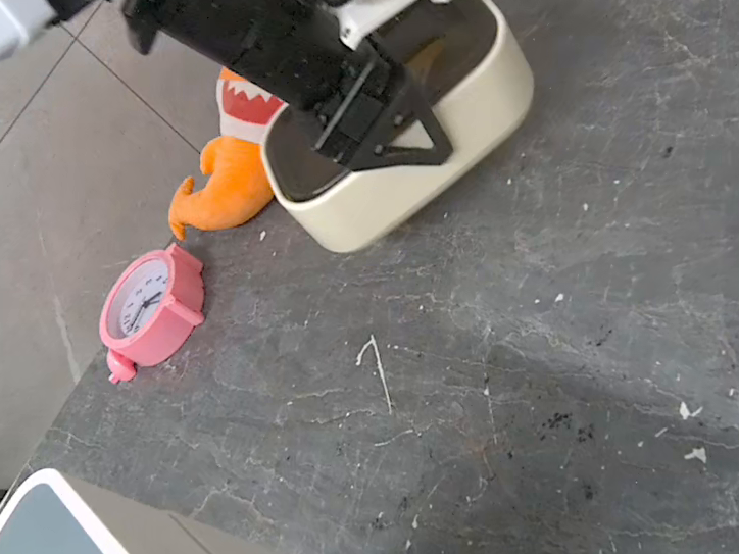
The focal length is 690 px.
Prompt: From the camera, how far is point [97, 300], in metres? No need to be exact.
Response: 0.82 m.

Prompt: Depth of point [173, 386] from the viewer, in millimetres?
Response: 659 mm.

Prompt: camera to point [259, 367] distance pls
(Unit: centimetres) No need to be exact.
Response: 60 cm.

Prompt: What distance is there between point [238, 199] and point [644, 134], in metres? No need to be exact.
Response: 0.38 m.

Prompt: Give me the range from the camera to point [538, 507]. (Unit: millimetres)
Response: 401 mm.

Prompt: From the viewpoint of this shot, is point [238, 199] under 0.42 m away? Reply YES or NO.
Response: NO.

